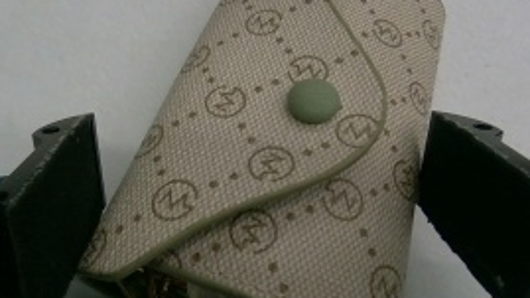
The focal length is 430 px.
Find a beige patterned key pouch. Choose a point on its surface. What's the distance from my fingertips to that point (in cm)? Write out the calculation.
Where the fingertips would meet: at (259, 186), depth ≈ 11.2 cm
Beige patterned key pouch: at (251, 243), depth ≈ 7.4 cm
Ahead = object depth - fingertip depth = 7.4 - 11.2 = -3.8 cm
Right of the fingertips ≈ -0.4 cm
Down from the fingertips ≈ 0.8 cm
Straight-line distance = sqrt(ahead^2 + right^2 + down^2) = sqrt((-3.8)^2 + (-0.4)^2 + 0.8^2) = 3.9 cm
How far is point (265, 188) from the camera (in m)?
0.074
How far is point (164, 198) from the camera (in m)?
0.075
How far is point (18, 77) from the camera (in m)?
0.120
